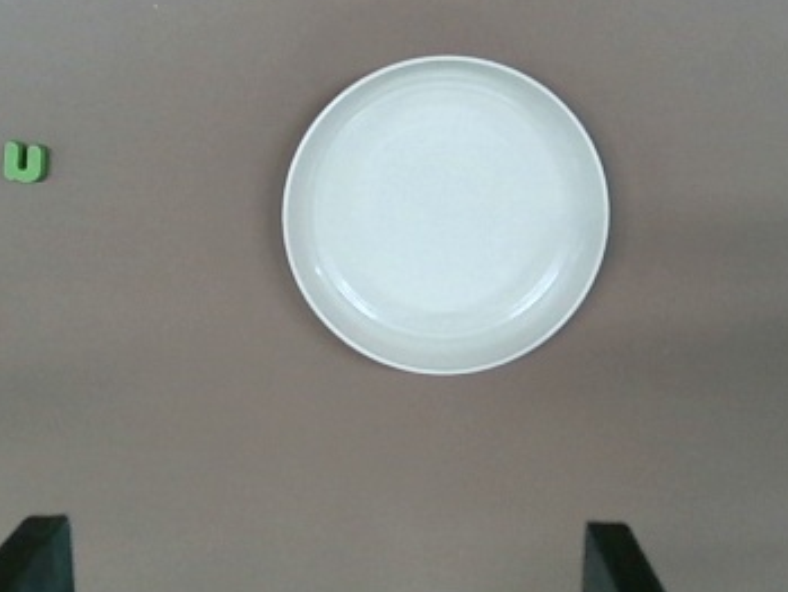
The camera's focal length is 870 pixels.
[INFO] tip-to-plate near [444, 199] offset (cm): right 5, up 3 and forward 39
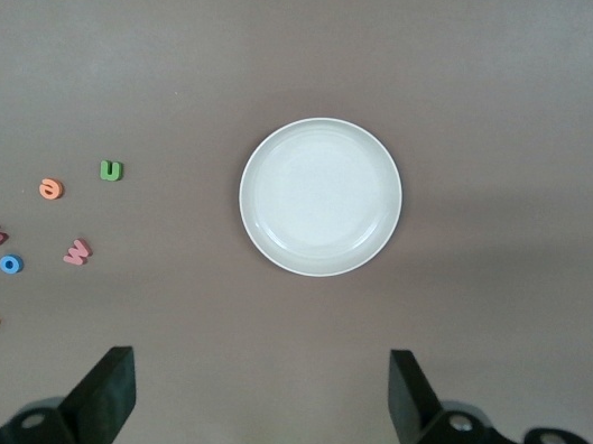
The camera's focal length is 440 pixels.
[INFO] tip-to-plate near [320, 188] offset (cm): right 5, up 3 and forward 39
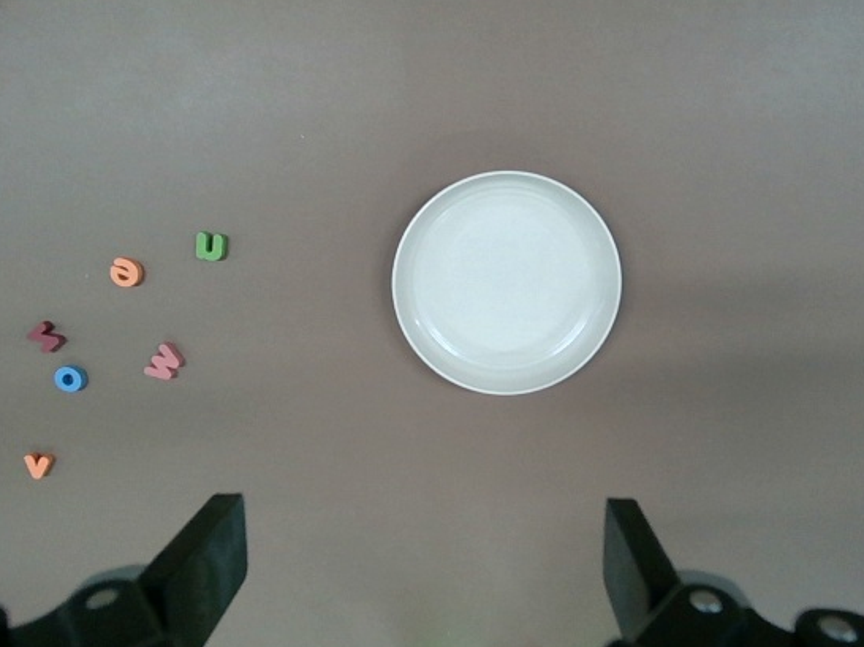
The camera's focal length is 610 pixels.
[INFO] tip-to-plate near [507, 266] offset (cm): right 5, up 3 and forward 39
